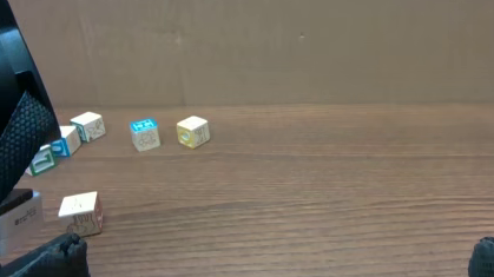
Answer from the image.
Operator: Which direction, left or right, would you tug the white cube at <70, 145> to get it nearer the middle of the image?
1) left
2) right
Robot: 2
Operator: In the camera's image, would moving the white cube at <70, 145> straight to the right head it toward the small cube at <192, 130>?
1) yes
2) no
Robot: 1
